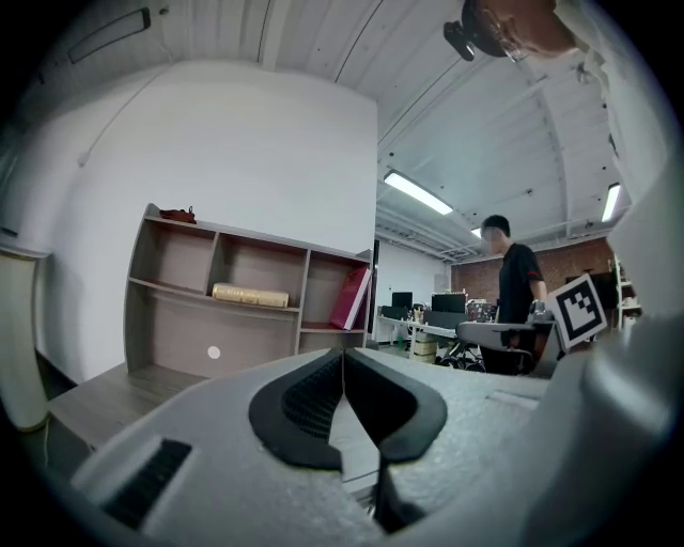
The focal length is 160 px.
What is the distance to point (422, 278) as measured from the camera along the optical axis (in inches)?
190.85

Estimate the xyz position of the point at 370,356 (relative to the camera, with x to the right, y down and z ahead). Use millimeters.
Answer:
(18, 55, 95)

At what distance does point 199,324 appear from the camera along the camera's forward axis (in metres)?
0.47

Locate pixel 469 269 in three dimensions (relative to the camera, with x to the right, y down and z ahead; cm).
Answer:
(423.8, -3.1, 456.3)

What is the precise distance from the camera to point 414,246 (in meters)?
4.37

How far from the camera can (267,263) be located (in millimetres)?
610

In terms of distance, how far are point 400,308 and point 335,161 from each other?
3.04 meters

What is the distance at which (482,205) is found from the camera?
2320 millimetres

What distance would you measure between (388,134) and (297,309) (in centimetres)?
203.0

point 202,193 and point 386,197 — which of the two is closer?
point 202,193

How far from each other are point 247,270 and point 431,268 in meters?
5.60

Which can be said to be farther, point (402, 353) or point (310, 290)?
point (402, 353)

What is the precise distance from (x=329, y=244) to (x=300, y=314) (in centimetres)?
35.4

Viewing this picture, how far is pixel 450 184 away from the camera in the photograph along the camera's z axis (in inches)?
80.91

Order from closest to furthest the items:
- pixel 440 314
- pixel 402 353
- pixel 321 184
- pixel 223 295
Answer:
pixel 223 295 < pixel 321 184 < pixel 440 314 < pixel 402 353

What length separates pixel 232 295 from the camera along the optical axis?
1.346ft

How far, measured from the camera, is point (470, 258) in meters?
4.51

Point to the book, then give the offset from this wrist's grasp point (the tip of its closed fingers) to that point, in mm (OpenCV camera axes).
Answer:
(351, 298), offset (25, 52, 492)
